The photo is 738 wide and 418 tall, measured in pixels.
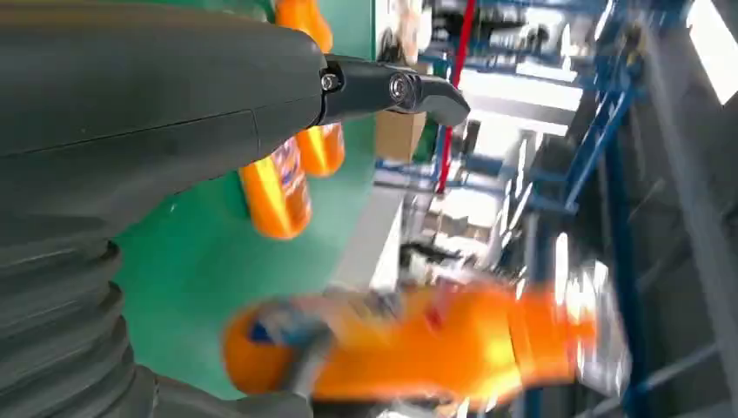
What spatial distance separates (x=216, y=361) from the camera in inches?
20.73

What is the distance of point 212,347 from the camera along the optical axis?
1.674 ft

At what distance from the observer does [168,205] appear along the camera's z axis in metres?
0.362

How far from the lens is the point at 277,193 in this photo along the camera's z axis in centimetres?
47.6

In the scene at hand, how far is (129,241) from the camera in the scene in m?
0.324

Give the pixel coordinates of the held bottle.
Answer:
(419, 348)

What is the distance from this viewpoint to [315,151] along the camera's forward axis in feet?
1.881

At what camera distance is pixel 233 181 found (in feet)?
1.509
